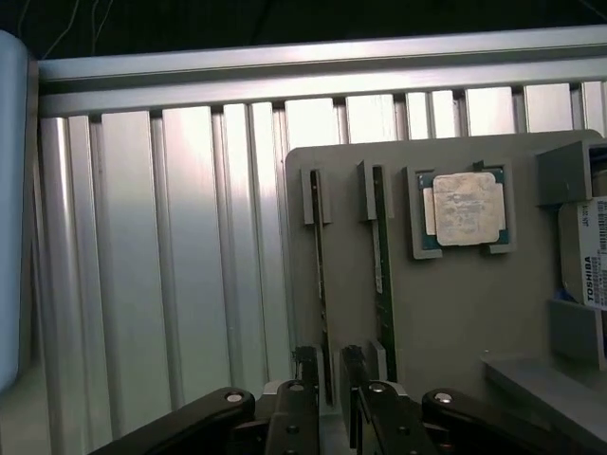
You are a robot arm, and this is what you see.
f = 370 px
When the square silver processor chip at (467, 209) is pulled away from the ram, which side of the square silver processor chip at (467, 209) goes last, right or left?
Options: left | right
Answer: left
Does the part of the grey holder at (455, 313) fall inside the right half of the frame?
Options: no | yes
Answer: yes
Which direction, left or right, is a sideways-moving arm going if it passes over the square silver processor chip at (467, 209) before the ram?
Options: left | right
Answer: left
